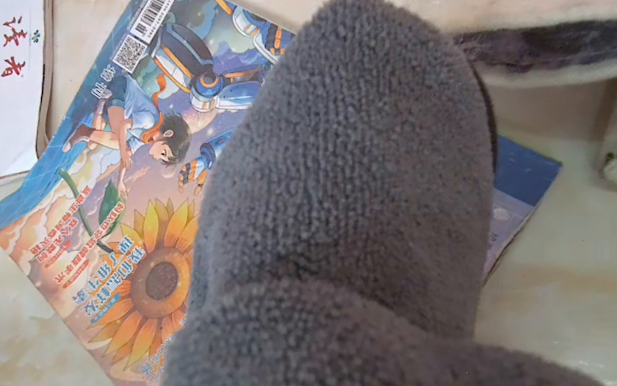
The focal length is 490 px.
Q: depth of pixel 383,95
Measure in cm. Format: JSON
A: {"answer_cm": 9.3}
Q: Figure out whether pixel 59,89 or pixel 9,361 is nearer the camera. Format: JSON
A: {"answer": "pixel 9,361"}
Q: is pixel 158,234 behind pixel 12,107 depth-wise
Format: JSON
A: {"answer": false}
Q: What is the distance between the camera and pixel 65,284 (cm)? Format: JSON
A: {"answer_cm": 28.3}
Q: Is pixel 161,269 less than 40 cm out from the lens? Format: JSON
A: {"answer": true}
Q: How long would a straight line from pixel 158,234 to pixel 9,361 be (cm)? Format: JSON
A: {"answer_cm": 12.3}
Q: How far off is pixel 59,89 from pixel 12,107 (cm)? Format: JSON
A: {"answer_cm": 3.9}
